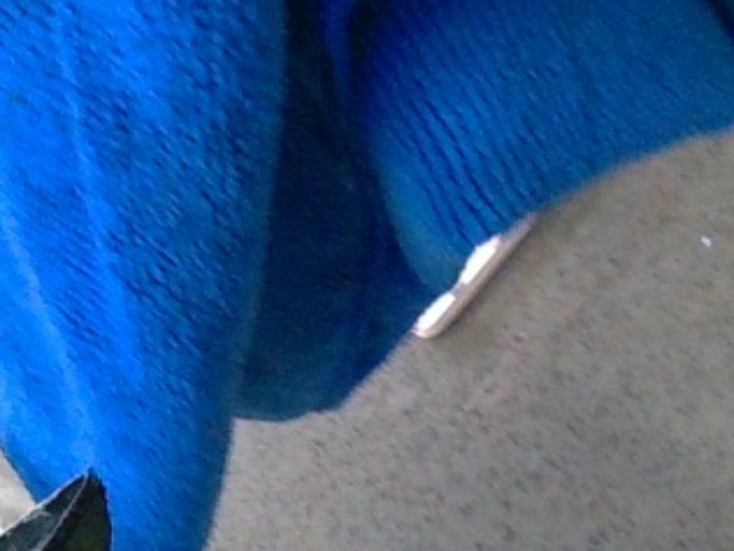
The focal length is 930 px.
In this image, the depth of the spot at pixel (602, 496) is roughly 37cm.
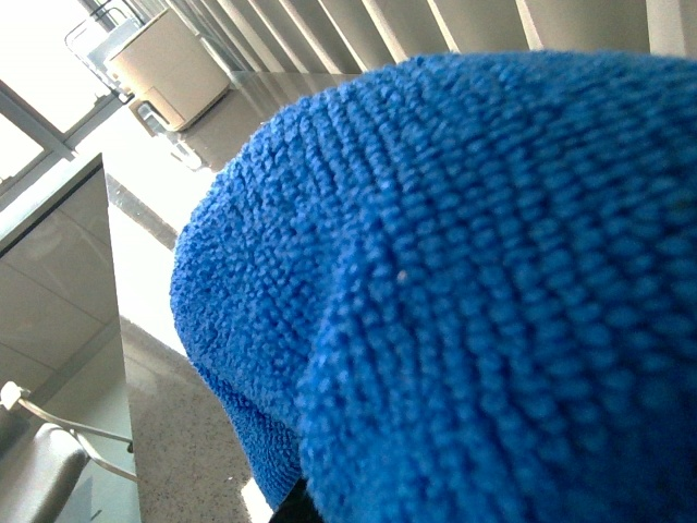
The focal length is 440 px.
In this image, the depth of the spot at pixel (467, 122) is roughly 7cm.
